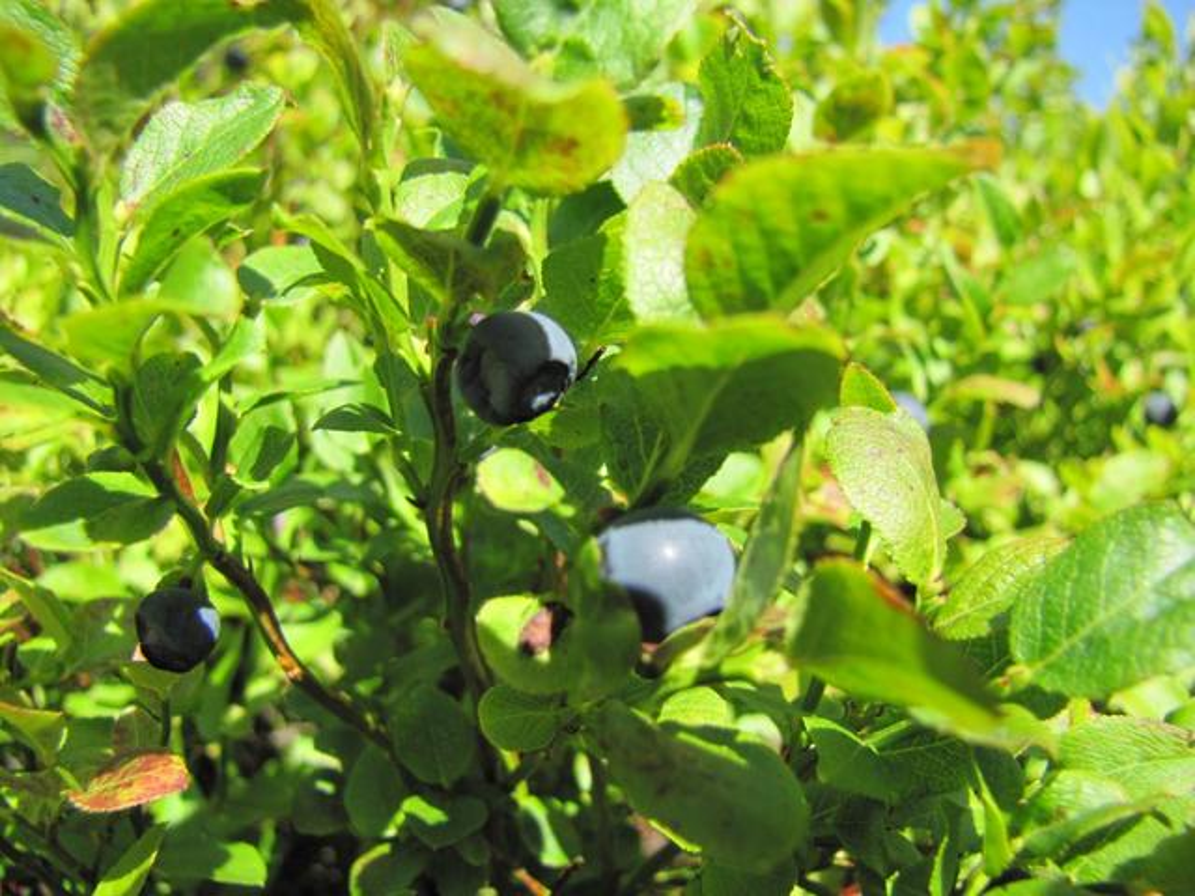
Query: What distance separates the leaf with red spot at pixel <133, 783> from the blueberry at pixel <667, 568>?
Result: 4.6 centimetres
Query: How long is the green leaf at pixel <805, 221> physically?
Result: 1.7 centimetres
